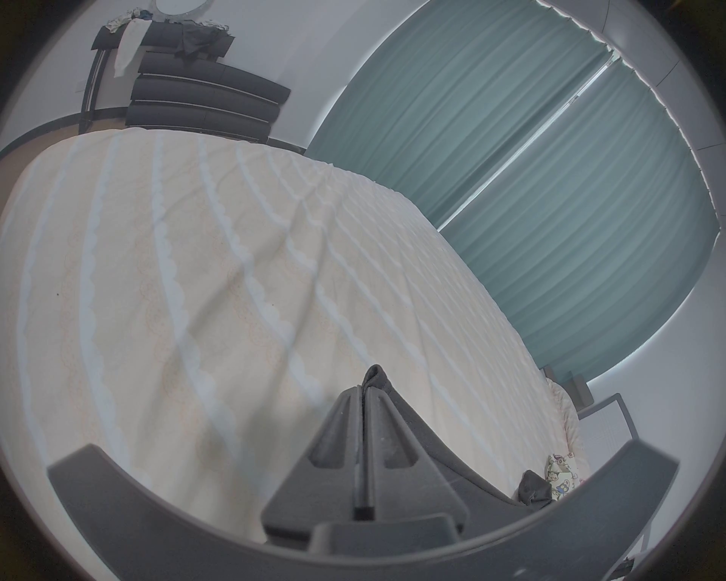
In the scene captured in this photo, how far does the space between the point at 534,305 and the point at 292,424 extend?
1.626 metres

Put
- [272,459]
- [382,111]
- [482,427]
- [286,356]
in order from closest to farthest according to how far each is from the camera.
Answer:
[272,459], [286,356], [482,427], [382,111]

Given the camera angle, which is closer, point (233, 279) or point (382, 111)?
point (233, 279)

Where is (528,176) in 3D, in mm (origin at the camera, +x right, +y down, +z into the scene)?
(1085, -750, 927)

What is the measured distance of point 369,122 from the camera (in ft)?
4.512

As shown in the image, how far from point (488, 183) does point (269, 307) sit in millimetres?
1498

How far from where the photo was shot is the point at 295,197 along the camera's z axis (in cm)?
32.1

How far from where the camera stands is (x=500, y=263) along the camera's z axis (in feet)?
3.924

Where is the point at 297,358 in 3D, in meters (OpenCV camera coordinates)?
(-0.058, 0.060, 0.165)

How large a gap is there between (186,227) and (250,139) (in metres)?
1.882

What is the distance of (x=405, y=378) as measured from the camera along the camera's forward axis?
0.230 meters

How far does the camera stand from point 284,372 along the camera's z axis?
149 millimetres

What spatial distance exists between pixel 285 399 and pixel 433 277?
0.472 metres

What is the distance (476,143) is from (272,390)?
166.1 cm

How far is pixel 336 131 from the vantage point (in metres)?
1.563

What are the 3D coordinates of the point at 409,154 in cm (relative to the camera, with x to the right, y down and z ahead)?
(35.9, -104.8, 131.4)

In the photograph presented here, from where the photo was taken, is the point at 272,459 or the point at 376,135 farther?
the point at 376,135

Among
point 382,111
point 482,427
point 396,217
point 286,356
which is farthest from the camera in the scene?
point 382,111

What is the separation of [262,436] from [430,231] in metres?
0.985

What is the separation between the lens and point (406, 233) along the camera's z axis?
612 millimetres

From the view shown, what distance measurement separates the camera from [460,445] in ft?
0.688

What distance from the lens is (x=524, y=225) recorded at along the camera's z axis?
103.9cm

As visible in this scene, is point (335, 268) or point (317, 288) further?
point (335, 268)
